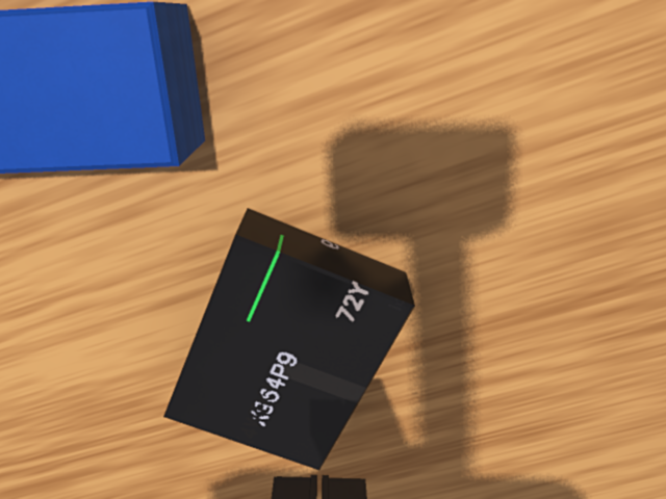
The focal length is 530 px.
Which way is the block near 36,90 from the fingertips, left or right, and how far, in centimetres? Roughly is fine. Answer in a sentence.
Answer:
Centering the tool tip on the block near 36,90 calls for a sideways translation of 6 cm to the left.
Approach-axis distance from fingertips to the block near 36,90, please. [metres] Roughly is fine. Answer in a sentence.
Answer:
The block near 36,90 lies ahead of the gripper tips, along the gripper axis, by 0.04 m.
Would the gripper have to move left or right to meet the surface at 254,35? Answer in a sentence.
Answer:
The lateral correction needed for the surface at 254,35 is to the left.
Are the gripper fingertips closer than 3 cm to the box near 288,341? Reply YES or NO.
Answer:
NO
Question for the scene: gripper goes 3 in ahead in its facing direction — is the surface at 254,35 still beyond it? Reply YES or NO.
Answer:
NO
